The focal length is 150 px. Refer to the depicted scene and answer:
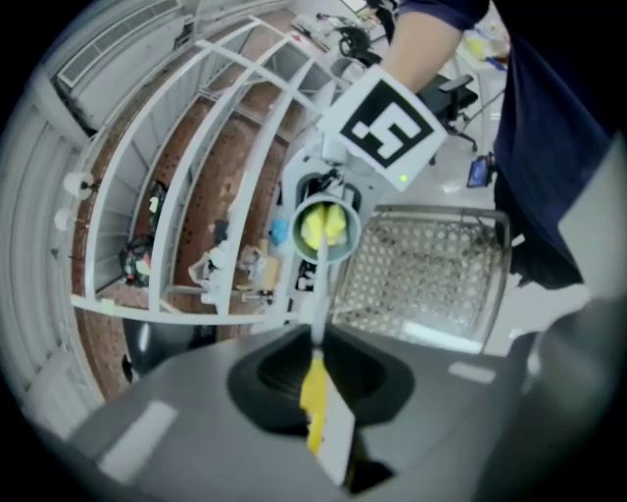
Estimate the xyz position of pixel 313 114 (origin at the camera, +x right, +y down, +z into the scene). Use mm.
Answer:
(-22, -1605, 1367)

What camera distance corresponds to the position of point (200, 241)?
1.173 metres

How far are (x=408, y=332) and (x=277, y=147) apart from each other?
208.6 centimetres

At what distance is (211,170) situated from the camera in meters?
1.158

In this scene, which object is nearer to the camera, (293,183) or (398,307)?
(293,183)

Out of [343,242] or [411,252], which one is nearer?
[343,242]

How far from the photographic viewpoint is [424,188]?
96.8 cm

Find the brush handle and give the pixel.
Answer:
(318, 308)

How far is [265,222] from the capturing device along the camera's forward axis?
5.279 ft

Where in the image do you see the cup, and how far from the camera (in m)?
(326, 228), 0.162 m

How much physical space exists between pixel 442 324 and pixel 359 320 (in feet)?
1.035

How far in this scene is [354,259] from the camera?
644 mm

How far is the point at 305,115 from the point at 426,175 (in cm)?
162.3

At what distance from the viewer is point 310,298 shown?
1.134 m

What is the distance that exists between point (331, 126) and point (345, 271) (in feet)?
2.006

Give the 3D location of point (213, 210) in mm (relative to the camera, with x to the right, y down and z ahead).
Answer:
(-977, -389, 1229)

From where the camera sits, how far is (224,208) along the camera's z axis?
1.303 meters

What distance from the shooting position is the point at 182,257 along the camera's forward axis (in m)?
1.074

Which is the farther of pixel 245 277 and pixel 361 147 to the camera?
pixel 245 277
